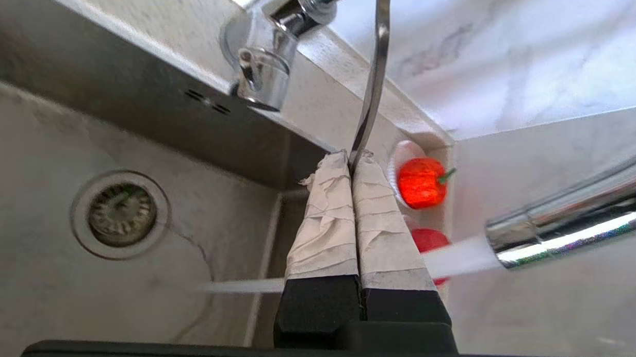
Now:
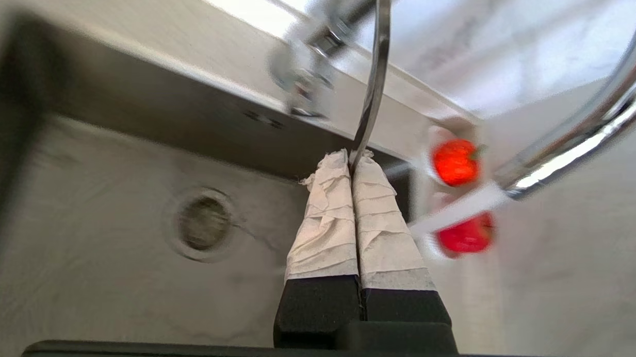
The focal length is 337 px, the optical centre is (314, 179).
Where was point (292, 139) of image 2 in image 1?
[242, 131]
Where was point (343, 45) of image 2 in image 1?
[313, 25]
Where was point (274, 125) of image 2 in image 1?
[219, 110]
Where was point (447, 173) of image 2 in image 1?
[412, 195]
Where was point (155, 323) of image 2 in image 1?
[35, 335]
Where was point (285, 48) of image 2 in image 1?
[242, 17]
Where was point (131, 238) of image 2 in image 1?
[19, 225]
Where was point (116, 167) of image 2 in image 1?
[10, 132]
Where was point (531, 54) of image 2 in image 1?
[521, 77]
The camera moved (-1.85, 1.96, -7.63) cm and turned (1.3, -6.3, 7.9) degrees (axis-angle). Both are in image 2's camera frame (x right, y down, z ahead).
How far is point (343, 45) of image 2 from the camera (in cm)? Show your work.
Match in image 1: (313, 25)
Lens distortion: small
Without the rotation = (313, 25) rotated by (-1.3, 6.3, -7.9) degrees = (329, 33)
Parallax in x = 329 - 343 = -14 px
Pixels from centre = 329 - 314 = 15 px
Depth = (focal length * move right - pixels from centre * move ahead) / parallax = (337 * (-1.85) - 15 * (-7.63)) / (-14) = (-623.45 - (-114.45)) / (-14) = -509 / (-14) = 36.4 cm
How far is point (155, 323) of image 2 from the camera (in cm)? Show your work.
Match in image 1: (35, 335)
Lens distortion: small
Without the rotation = (35, 335) rotated by (-1.3, 6.3, -7.9) degrees = (112, 364)
Parallax in x = 112 - 155 = -43 px
Pixels from centre = 112 - 314 = -202 px
Depth = (focal length * move right - pixels from centre * move ahead) / parallax = (337 * (-1.85) - (-202) * (-7.63)) / (-43) = (-623.45 - 1541.26) / (-43) = -2164.71 / (-43) = 50.3 cm
